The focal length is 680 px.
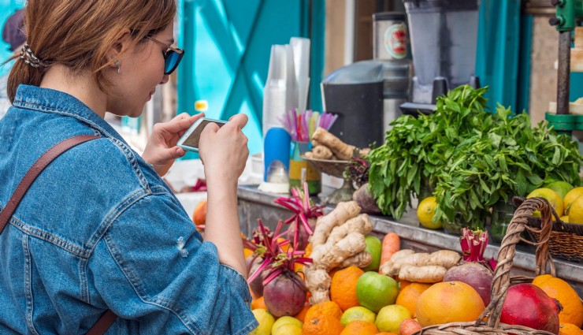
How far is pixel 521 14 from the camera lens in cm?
461

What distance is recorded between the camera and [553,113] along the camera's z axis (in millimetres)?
2912

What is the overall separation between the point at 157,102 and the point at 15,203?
647 cm

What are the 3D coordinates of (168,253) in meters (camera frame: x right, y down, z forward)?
(-0.24, 0.17, 1.36)

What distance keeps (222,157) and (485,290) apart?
3.34ft

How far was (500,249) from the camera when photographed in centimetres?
171

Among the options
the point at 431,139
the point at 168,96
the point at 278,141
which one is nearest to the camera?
the point at 431,139

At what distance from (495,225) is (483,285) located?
1.30ft

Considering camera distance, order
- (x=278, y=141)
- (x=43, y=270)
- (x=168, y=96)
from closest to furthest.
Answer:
1. (x=43, y=270)
2. (x=278, y=141)
3. (x=168, y=96)

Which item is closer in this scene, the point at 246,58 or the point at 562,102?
the point at 562,102

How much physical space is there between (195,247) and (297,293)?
1112 mm

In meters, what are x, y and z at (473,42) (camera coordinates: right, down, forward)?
(1.00, -0.68, 3.74)

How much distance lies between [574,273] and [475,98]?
85 cm

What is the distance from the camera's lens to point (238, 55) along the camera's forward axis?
22.6ft

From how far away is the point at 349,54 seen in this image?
610 centimetres

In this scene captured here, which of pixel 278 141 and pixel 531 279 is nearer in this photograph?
pixel 531 279

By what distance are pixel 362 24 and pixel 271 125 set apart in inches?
108

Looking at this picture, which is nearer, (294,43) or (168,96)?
(294,43)

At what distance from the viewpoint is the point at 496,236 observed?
2.47m

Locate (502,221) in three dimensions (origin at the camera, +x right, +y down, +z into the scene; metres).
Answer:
(0.75, 0.19, 2.44)

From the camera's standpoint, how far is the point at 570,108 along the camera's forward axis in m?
2.87

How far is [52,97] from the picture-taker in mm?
1431

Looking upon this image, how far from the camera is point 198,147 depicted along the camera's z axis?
1658mm
